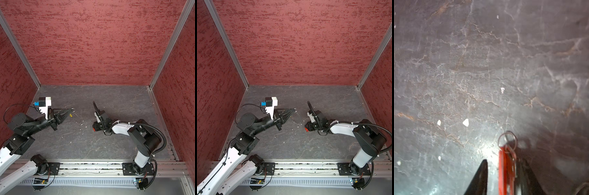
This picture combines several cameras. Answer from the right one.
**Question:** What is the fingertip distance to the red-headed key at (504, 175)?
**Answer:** 0.012 m

